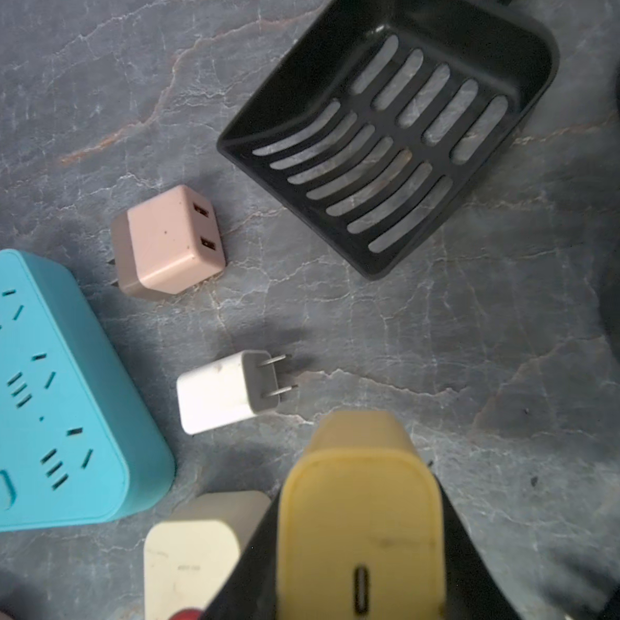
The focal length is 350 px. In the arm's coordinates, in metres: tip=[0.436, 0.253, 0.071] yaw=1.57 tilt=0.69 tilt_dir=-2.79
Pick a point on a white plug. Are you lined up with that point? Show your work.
White plug: pixel (229, 390)
Spot straight below the gripper: (355, 500)
Gap right in the image ≈ -0.065 m
Gap up in the image ≈ 0.024 m
Image right, in the arm's axes = (cos(yaw), sin(yaw)) = (cos(1.57), sin(1.57)) = (0.001, 1.000)
Image up, in the arm's axes = (-sin(yaw), cos(yaw)) = (-1.000, 0.001)
Move = gap right × image right + gap up × image up = -0.065 × (0.001, 1.000) + 0.024 × (-1.000, 0.001) = (-0.024, -0.065) m
New position = tip + move = (0.436, 0.253) + (-0.024, -0.065) = (0.412, 0.188) m
Distance to move = √((-0.024)² + (-0.065)²) = 0.069 m
Lined up (within 0.02 m)? 0.069 ≥ 0.02, so no
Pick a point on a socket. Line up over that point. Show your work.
Socket: pixel (30, 444)
Spot straight below the gripper: (355, 500)
Gap right in the image ≈ -0.163 m
Gap up in the image ≈ 0.000 m
Image right, in the arm's axes = (cos(yaw), sin(yaw)) = (cos(1.57), sin(1.57)) = (0.001, 1.000)
Image up, in the arm's axes = (-sin(yaw), cos(yaw)) = (-1.000, 0.001)
Move = gap right × image right + gap up × image up = -0.163 × (0.001, 1.000) + 0.000 × (-1.000, 0.001) = (0.000, -0.163) m
New position = tip + move = (0.436, 0.253) + (0.000, -0.163) = (0.436, 0.090) m
Distance to move = √(0.000² + (-0.163)²) = 0.163 m
Already lined up (within 0.02 m)? 0.163 ≥ 0.02, so no
